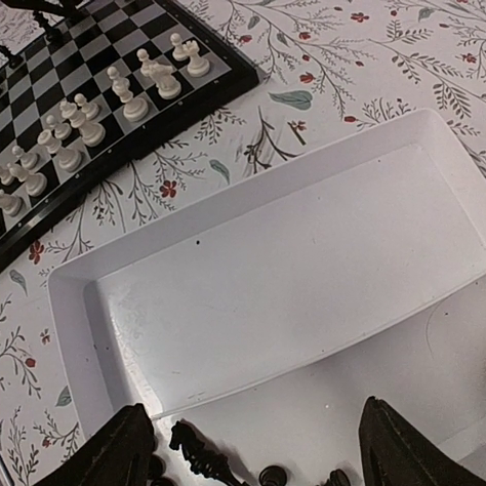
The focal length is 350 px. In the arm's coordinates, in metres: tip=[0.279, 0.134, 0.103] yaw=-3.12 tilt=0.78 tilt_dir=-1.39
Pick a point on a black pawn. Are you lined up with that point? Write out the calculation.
Black pawn: pixel (273, 479)
Going straight down, the gripper lands at: (279, 391)
Gap right in the image ≈ -0.004 m
Gap up in the image ≈ -0.051 m
Image right, in the arm's axes = (cos(yaw), sin(yaw)) = (cos(-3.12), sin(-3.12)) = (-1.000, -0.022)
Image up, in the arm's axes = (-sin(yaw), cos(yaw)) = (0.022, -1.000)
Move = gap right · image right + gap up · image up = -0.004 · (-1.000, -0.022) + (-0.051) · (0.022, -1.000) = (0.003, 0.051) m
Target = tip + move = (0.279, 0.134) + (0.003, 0.051) = (0.282, 0.185) m
Distance to move = √(0.003² + 0.051²) = 0.051 m
Lined up (within 0.02 m)? 0.051 ≥ 0.02, so no
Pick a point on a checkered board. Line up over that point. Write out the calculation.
Checkered board: pixel (114, 28)
Going straight down, the gripper lands at: (279, 391)
Gap right in the image ≈ -0.150 m
Gap up in the image ≈ 0.332 m
Image right, in the arm's axes = (cos(yaw), sin(yaw)) = (cos(-3.12), sin(-3.12)) = (-1.000, -0.022)
Image up, in the arm's axes = (-sin(yaw), cos(yaw)) = (0.022, -1.000)
Move = gap right · image right + gap up · image up = -0.150 · (-1.000, -0.022) + 0.332 · (0.022, -1.000) = (0.157, -0.329) m
Target = tip + move = (0.279, 0.134) + (0.157, -0.329) = (0.436, -0.195) m
Distance to move = √(0.157² + (-0.329)²) = 0.365 m
Lined up before the move (within 0.02 m)? 0.365 ≥ 0.02, so no
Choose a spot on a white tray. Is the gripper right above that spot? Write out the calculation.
White tray: pixel (237, 291)
Going straight down, the gripper lands at: (279, 391)
Gap right in the image ≈ -0.023 m
Gap up in the image ≈ 0.060 m
Image right, in the arm's axes = (cos(yaw), sin(yaw)) = (cos(-3.12), sin(-3.12)) = (-1.000, -0.022)
Image up, in the arm's axes = (-sin(yaw), cos(yaw)) = (0.022, -1.000)
Move = gap right · image right + gap up · image up = -0.023 · (-1.000, -0.022) + 0.060 · (0.022, -1.000) = (0.024, -0.059) m
Target = tip + move = (0.279, 0.134) + (0.024, -0.059) = (0.303, 0.075) m
Distance to move = √(0.024² + (-0.059)²) = 0.064 m
Lined up (within 0.02 m)? 0.064 ≥ 0.02, so no
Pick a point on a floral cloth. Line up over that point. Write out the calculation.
Floral cloth: pixel (346, 66)
Going straight down, the gripper lands at: (279, 391)
Gap right in the image ≈ 0.067 m
Gap up in the image ≈ 0.234 m
Image right, in the arm's axes = (cos(yaw), sin(yaw)) = (cos(-3.12), sin(-3.12)) = (-1.000, -0.022)
Image up, in the arm's axes = (-sin(yaw), cos(yaw)) = (0.022, -1.000)
Move = gap right · image right + gap up · image up = 0.067 · (-1.000, -0.022) + 0.234 · (0.022, -1.000) = (-0.062, -0.235) m
Target = tip + move = (0.279, 0.134) + (-0.062, -0.235) = (0.217, -0.101) m
Distance to move = √((-0.062)² + (-0.235)²) = 0.243 m
Lined up before the move (within 0.02 m)? 0.243 ≥ 0.02, so no
